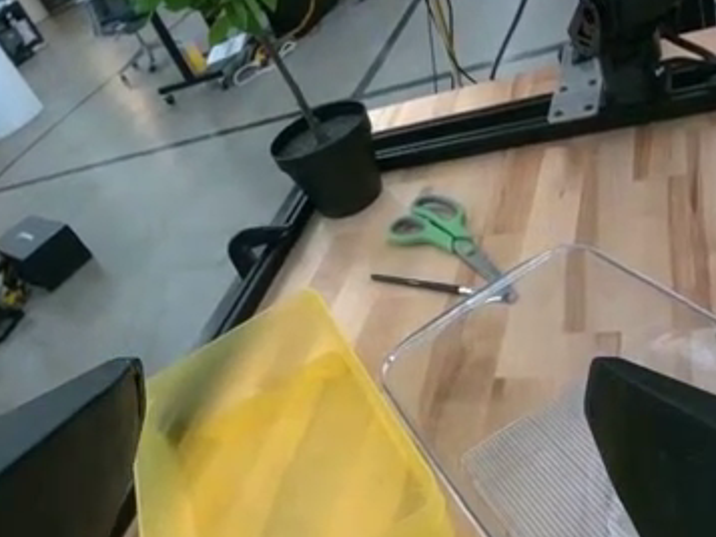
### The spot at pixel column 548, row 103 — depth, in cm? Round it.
Maybe 74 centimeters.

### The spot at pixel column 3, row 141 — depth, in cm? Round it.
524 centimeters from the camera.

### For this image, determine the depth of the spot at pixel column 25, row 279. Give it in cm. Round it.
I'd say 323 centimeters.

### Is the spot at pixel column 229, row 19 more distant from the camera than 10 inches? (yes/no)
yes

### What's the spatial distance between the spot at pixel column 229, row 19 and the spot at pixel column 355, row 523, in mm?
That's roughly 443 millimeters.

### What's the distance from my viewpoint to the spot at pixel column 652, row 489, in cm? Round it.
It's 9 centimeters away.

